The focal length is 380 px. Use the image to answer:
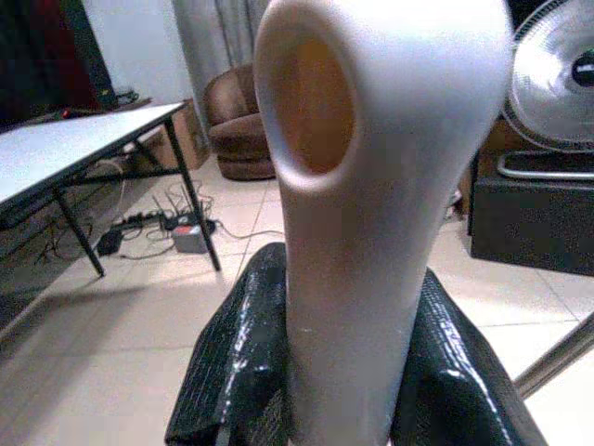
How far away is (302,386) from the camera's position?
6.5 cm

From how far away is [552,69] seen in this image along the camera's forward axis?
97.6 centimetres

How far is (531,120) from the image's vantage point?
1.02 metres

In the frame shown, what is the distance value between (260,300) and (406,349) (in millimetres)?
25

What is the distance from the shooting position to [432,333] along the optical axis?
0.204 feet

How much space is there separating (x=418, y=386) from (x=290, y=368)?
0.02m

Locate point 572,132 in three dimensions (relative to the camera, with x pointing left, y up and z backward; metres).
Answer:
(-0.717, 0.238, -0.987)

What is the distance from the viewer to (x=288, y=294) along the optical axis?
0.204ft

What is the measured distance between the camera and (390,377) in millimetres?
62

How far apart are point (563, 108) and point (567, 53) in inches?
5.32

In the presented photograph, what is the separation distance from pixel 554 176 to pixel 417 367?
1.19 m

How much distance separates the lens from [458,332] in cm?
6.2

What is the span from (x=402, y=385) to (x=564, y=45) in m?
1.21

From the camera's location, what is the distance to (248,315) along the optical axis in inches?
2.42

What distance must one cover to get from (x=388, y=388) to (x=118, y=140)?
97.0cm

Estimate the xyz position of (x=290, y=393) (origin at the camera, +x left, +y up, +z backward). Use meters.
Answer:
(0.002, -0.030, -0.067)

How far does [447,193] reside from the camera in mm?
61

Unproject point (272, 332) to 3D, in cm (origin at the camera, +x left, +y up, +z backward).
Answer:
(0.4, -1.7, -6.0)
